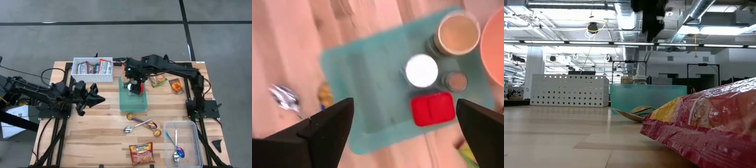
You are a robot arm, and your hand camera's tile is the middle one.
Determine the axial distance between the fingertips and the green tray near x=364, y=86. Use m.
0.221
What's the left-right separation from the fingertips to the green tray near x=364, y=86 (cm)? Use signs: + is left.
6.5
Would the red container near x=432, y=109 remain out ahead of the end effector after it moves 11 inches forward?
No.
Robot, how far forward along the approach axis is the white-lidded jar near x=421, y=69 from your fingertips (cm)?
12.7
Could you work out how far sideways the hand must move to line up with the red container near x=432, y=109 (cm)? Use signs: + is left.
-5.3
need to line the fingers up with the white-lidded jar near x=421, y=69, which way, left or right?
right
